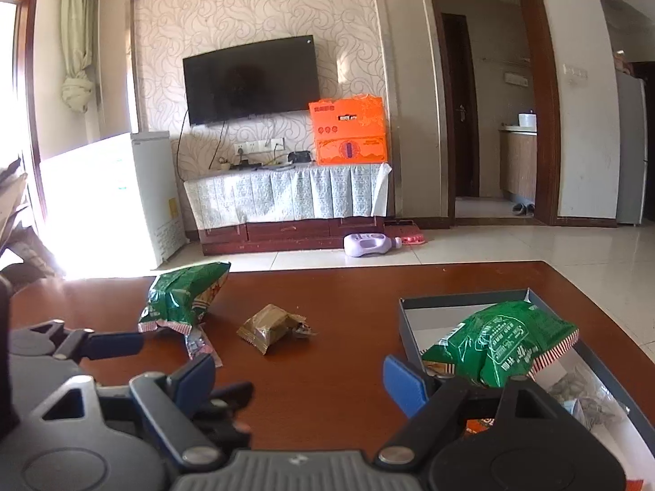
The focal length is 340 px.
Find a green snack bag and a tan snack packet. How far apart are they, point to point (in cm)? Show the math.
Green snack bag: at (182, 294), depth ≈ 41.1 cm
Tan snack packet: at (272, 322), depth ≈ 39.1 cm
Difference across the image ≈ 12.2 cm
Depth difference = 41.1 - 39.1 = 2.0 cm
Straight-line distance = √(difference across the image² + depth difference²) = √(12.2² + 2.0²) = 12.4 cm
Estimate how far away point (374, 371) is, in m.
0.327
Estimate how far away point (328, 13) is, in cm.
180.2
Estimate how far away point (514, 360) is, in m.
0.218
